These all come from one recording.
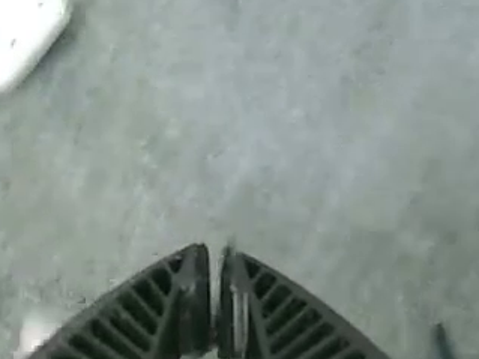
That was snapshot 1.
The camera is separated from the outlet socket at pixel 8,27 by 29.5 cm.
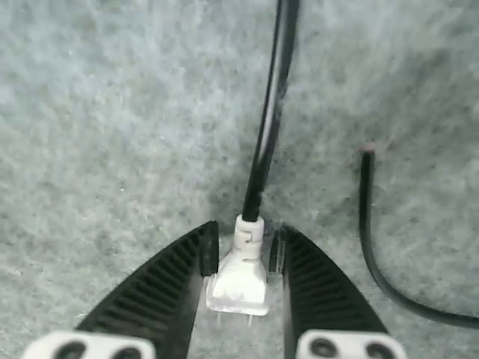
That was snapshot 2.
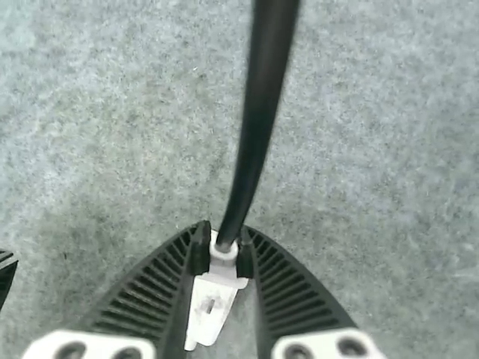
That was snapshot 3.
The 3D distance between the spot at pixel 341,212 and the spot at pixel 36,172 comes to 17.6 cm.
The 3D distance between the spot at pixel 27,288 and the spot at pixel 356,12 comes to 24.5 cm.
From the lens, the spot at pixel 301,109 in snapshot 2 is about 10.1 cm away.
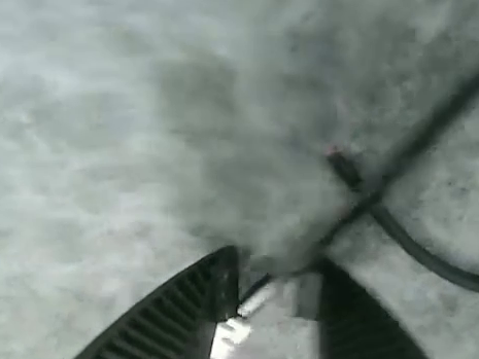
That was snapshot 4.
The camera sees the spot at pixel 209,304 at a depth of 10.7 cm.
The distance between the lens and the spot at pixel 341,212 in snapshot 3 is 17.9 cm.
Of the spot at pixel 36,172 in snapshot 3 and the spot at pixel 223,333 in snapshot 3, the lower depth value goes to the spot at pixel 223,333 in snapshot 3.
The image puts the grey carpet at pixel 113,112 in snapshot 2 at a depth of 10.3 cm.
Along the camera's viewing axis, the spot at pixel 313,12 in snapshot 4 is 8.9 cm out.
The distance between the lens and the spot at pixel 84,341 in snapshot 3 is 7.1 cm.
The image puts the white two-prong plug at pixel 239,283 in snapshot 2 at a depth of 12.1 cm.
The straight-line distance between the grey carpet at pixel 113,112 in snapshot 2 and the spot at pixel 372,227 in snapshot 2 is 9.6 cm.
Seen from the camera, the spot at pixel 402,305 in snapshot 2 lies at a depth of 13.7 cm.
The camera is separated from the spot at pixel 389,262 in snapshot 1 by 34.3 cm.
